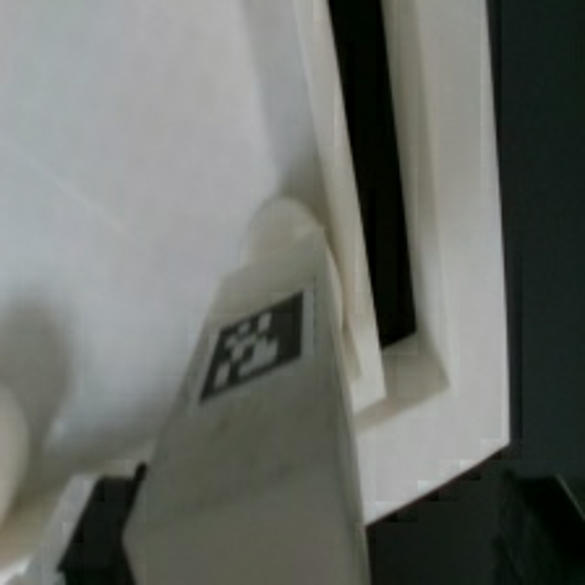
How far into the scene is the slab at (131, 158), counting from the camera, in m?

0.140 m

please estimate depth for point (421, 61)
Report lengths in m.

0.120 m

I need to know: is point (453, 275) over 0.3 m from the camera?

no

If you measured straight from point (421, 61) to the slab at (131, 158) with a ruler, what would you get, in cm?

9.5 cm

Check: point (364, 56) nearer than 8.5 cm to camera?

no

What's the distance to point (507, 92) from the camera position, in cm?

15.4 cm

